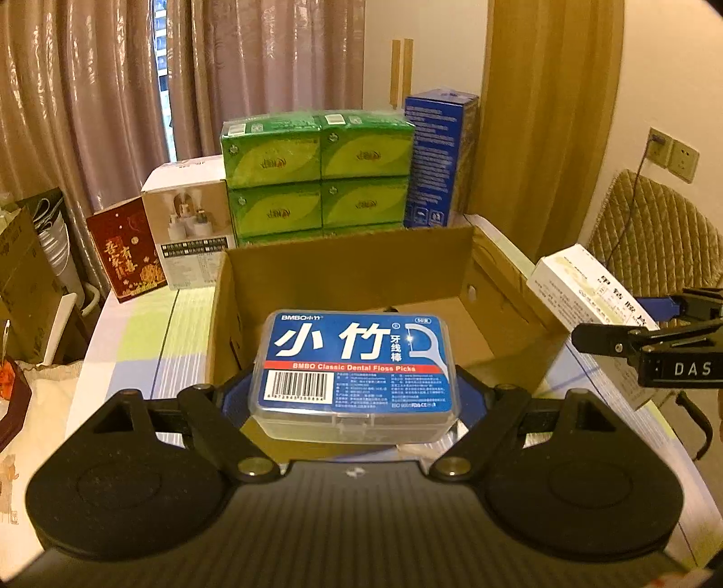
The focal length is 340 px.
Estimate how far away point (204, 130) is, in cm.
111.0
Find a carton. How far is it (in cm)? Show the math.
Position in the image: (367, 201)
Edges: (321, 204), (405, 199)
Size in the image = sqrt((405 - 321)^2 + (204 - 199)^2) = 84 px
True size ≈ 12.8 cm
Depth = focal length * true size / size in the image = 340 * 12.8 / 84 = 51.8 cm
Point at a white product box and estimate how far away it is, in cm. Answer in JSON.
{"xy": [573, 284], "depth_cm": 18.2}
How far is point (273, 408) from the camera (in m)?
0.113
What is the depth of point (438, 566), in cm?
3.6
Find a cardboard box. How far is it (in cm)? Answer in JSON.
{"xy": [505, 335], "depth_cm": 38.7}
